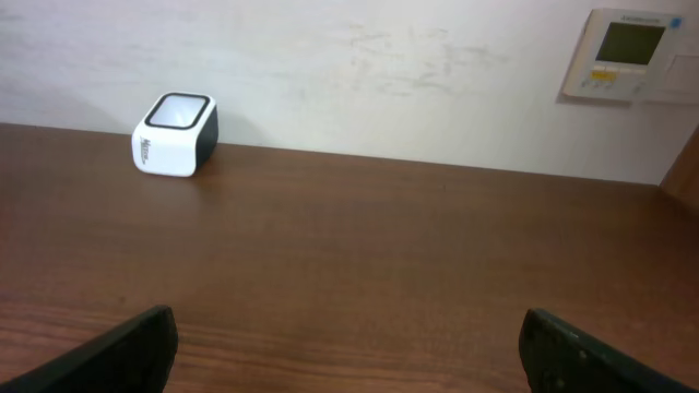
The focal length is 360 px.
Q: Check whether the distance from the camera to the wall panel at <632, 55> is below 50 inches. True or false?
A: True.
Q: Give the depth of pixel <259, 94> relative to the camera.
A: From the viewpoint of this photo, pixel <259, 94> is 23.3 inches away.
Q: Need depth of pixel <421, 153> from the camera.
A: Looking through the camera, pixel <421, 153> is about 25.0 inches away.
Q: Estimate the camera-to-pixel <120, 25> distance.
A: Measured from the camera, pixel <120, 25> is 21.5 inches away.
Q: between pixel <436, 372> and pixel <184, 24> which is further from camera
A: For pixel <436, 372> versus pixel <184, 24>, the deeper object is pixel <184, 24>.
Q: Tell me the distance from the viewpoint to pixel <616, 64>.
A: In camera coordinates, pixel <616, 64> has a depth of 21.6 inches.
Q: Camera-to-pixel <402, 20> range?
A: From the viewpoint of this photo, pixel <402, 20> is 20.9 inches away.
